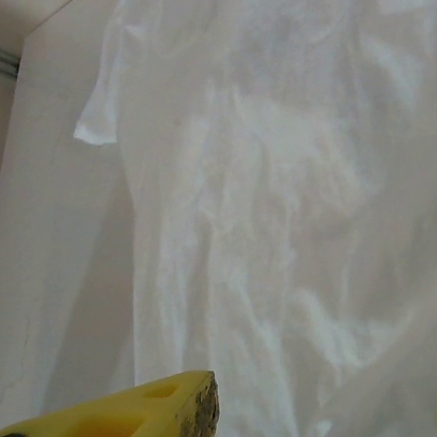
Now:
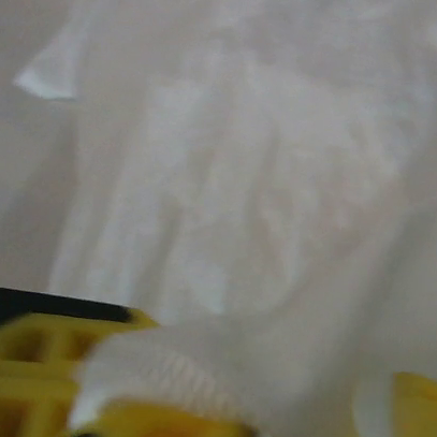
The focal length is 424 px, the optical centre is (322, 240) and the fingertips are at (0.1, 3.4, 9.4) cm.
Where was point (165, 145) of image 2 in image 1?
[189, 173]
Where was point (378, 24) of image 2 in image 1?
[324, 45]
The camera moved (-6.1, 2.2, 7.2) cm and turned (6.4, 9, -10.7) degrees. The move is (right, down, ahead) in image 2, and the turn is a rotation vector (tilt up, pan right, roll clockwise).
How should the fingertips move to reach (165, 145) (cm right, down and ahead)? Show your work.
Same point in image 1: (189, 173)
Lens distortion: small
Without the rotation = (189, 173) rotated by (-6.4, -9, 10.7) degrees = (126, 187)
Disparity in y = 187 - 145 = 42 px
Pixels from centre = 187 - 240 = -53 px
Depth = (focal length * move down - pixels from centre * move ahead) / disparity = (424 * 2.2 - (-53) * 7.2) / 42 = (932.8 - (-381.6)) / 42 = 1314.4 / 42 = 31.3 cm
Right of the camera = (x - centre x) * depth / focal length = (165 - 322) * 31.3 / 424 = -11.6 cm
Down from the camera = (y - centre y) * depth / focal length = (145 - 240) * 31.3 / 424 = -7.0 cm
From the fingertips = (right, down, depth) - fingertips = (-11.6, -7.0, 31.3) - (0.1, 3.4, 9.4) = (-11.7, -10.4, 21.9) cm
Is that point where the fingertips would close? no
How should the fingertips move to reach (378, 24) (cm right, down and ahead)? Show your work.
Same point in image 1: (324, 45)
Lens distortion: small
Without the rotation = (324, 45) rotated by (-6.4, -9, 10.7) degrees = (289, 96)
Disparity in x = 289 - 378 = -89 px
Pixels from centre = 289 - 322 = -33 px
Depth = (focal length * move right - pixels from centre * move ahead) / disparity = (424 * (-6.1) - (-33) * 7.2) / (-89) = (-2586.4 - (-237.6)) / (-89) = -2348.8 / (-89) = 26.4 cm
Right of the camera: about 3.5 cm
Down from the camera: about -13.6 cm
From the fingertips = (right, down, depth) - fingertips = (3.5, -13.6, 26.4) - (0.1, 3.4, 9.4) = (3.4, -17.0, 17.0) cm
Is that point where the fingertips would close? no
